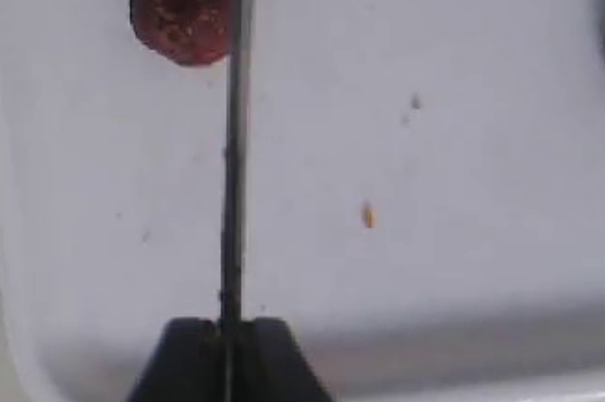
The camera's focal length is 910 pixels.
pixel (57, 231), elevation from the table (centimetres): 0.0
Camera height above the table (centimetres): 22.0
